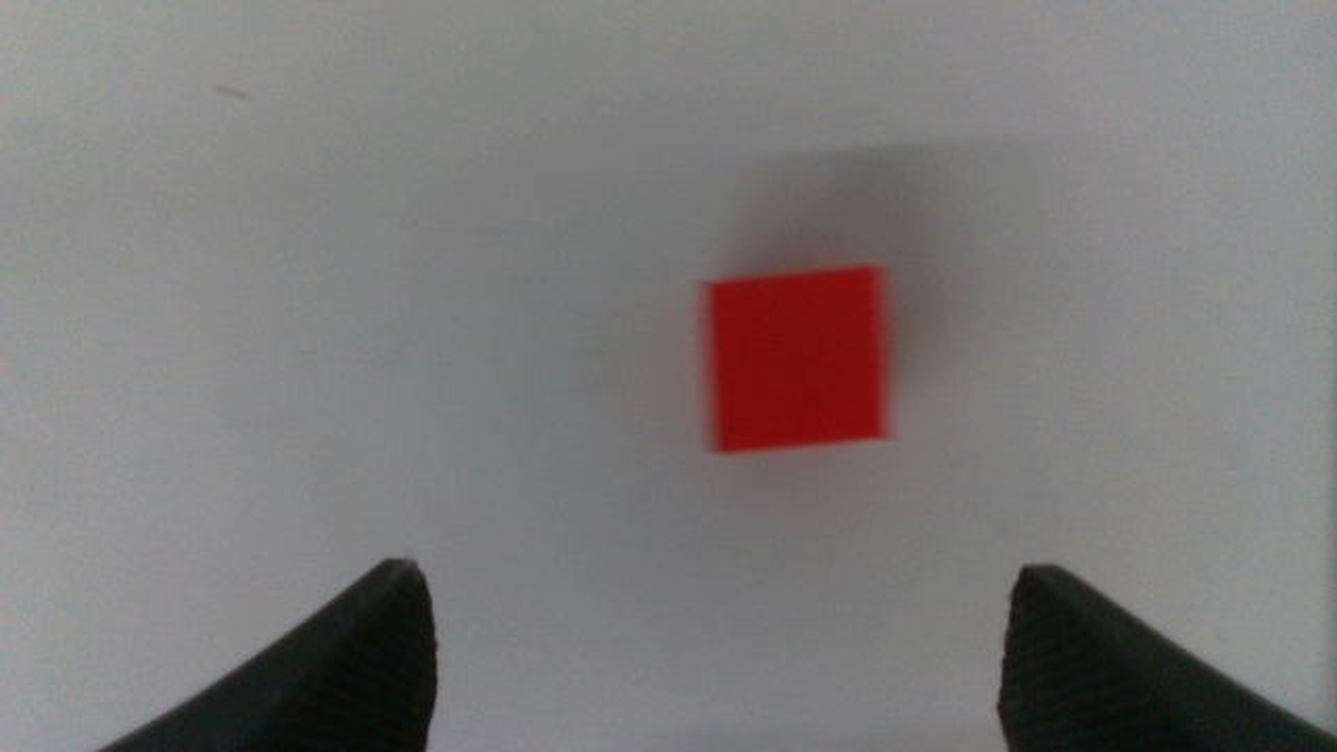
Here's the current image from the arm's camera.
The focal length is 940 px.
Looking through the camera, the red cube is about 251 mm away.
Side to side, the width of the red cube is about 49 mm.
